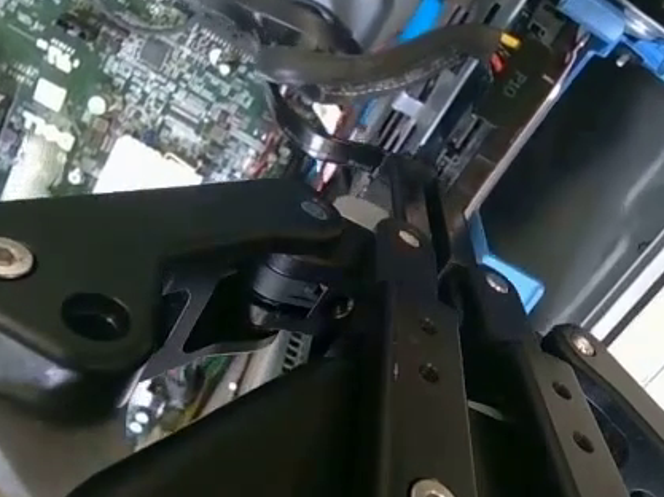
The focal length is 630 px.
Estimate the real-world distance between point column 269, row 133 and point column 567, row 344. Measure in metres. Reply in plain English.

Roughly 0.227m in a straight line.

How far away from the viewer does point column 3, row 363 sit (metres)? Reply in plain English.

Estimated at 0.069m.

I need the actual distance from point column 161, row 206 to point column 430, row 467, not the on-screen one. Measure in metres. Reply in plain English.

Around 0.054m, point to point.

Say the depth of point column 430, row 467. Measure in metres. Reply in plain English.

It's about 0.070m away.

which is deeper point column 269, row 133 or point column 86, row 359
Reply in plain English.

point column 269, row 133

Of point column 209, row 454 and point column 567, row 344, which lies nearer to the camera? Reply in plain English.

Looks like point column 209, row 454.

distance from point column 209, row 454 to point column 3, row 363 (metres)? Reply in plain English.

About 0.023m apart.

